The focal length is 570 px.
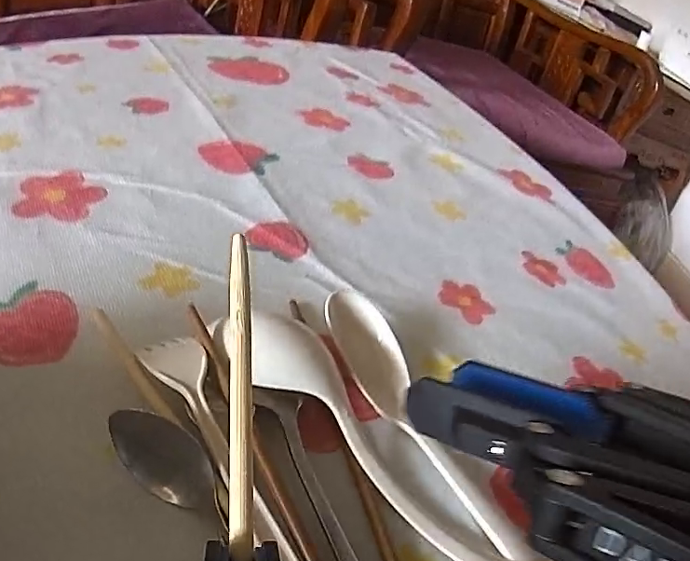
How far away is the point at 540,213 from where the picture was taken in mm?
462

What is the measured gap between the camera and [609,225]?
1.281m

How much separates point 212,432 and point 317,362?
5.1 centimetres

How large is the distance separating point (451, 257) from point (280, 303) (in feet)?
0.425

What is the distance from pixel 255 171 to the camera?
0.372 metres

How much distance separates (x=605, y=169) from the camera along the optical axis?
1.120m

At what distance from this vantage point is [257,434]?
0.207 meters

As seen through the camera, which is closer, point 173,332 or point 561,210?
point 173,332

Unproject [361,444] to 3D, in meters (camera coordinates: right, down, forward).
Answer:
(0.007, 0.063, 0.215)

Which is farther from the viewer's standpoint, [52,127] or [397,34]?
[397,34]

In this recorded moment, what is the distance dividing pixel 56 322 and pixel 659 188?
1763mm

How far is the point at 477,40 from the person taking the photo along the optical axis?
1.483 m

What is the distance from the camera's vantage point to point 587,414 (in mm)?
173

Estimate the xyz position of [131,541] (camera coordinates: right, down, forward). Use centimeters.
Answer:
(-7.0, 8.5, 16.5)

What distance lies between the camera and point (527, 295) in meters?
0.354

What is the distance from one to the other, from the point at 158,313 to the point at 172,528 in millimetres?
106

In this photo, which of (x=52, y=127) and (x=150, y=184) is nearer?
(x=150, y=184)

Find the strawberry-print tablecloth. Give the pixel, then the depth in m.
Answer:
(56, 157), 0.332 m
